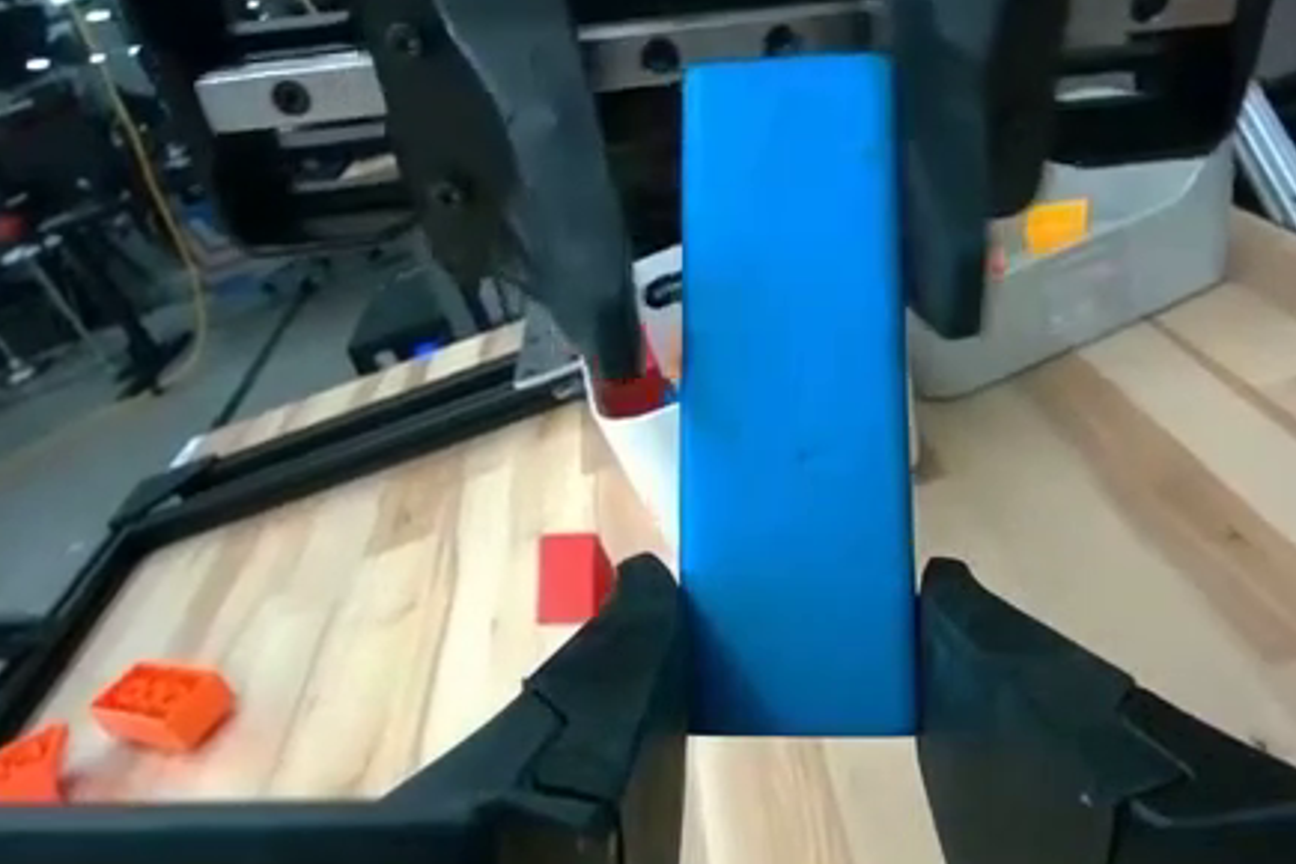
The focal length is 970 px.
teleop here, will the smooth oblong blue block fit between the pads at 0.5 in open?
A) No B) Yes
A
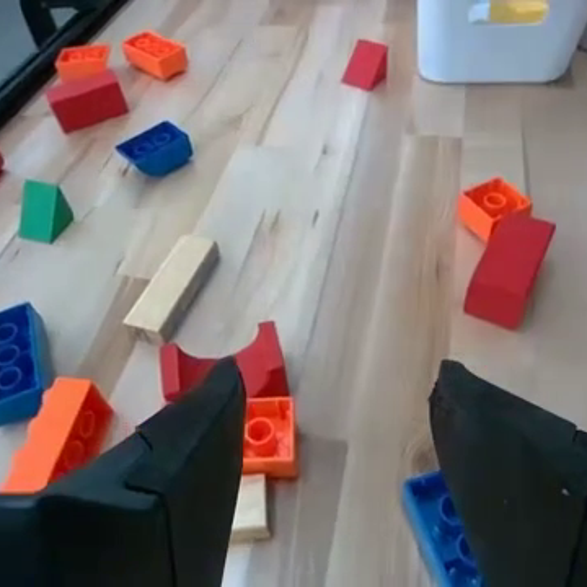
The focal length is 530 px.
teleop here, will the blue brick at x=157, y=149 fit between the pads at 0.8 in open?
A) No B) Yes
A
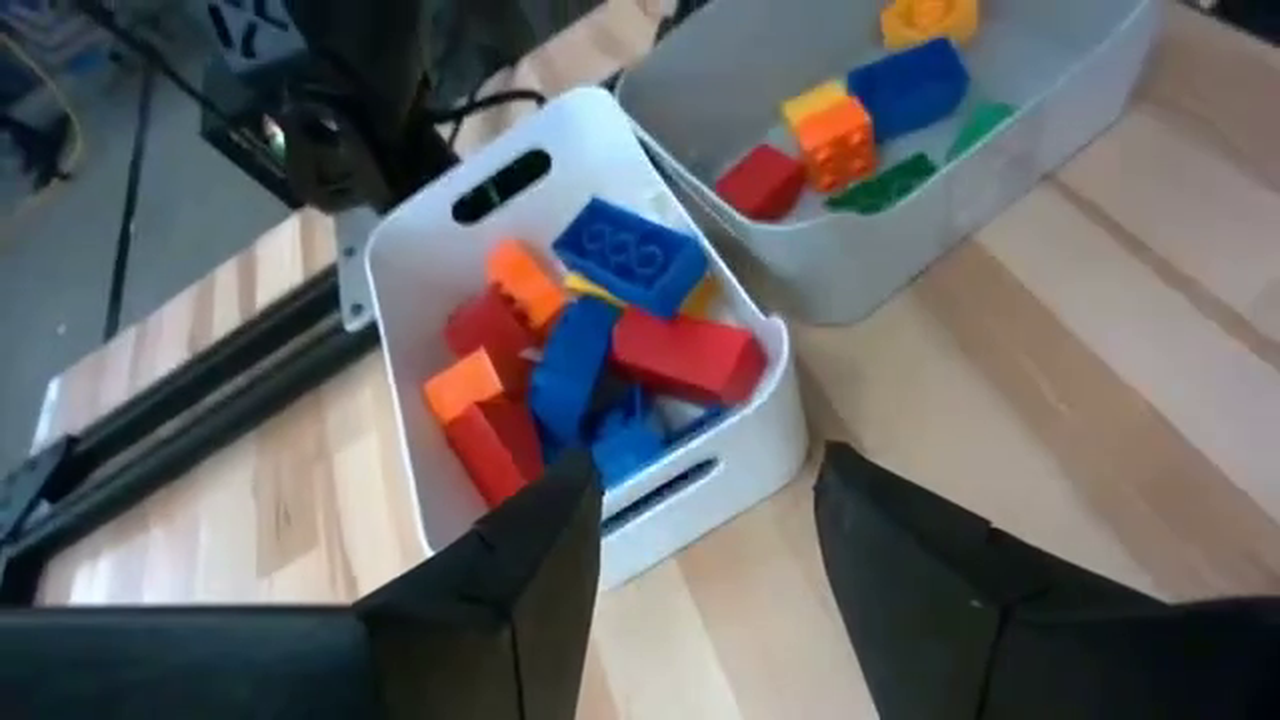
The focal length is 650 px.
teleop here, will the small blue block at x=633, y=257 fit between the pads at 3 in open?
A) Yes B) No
A
